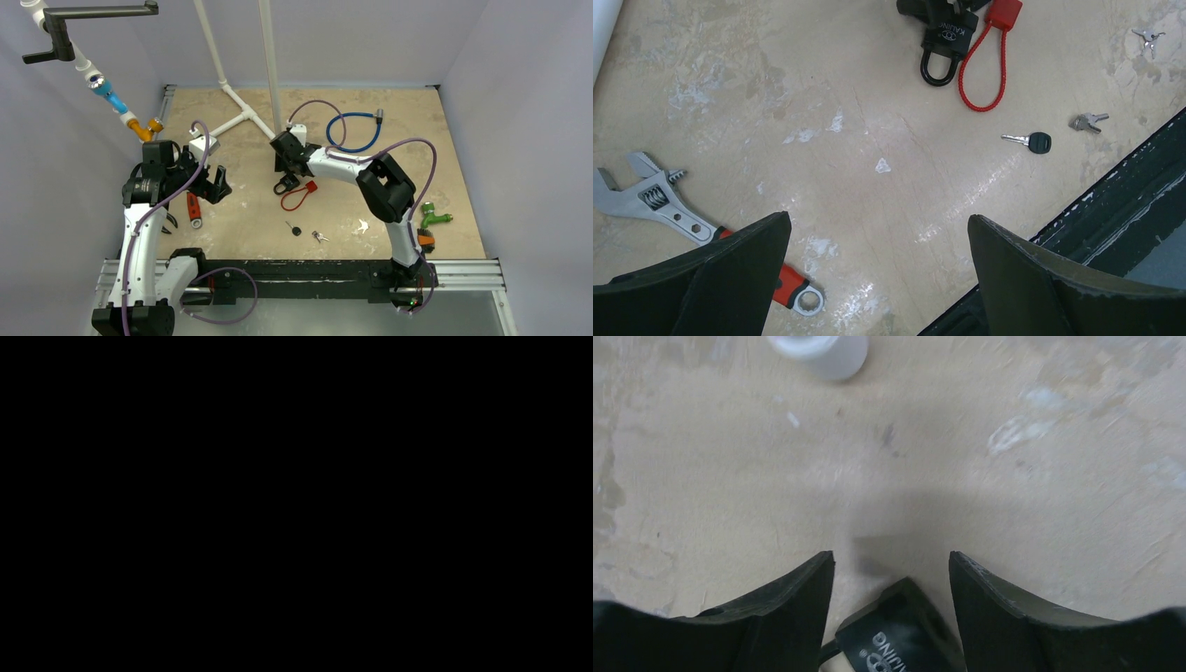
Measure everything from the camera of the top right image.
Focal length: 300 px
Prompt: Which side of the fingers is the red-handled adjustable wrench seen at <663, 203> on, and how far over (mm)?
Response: 220mm to the left

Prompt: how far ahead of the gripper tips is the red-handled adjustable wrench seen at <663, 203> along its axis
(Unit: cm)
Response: 9cm

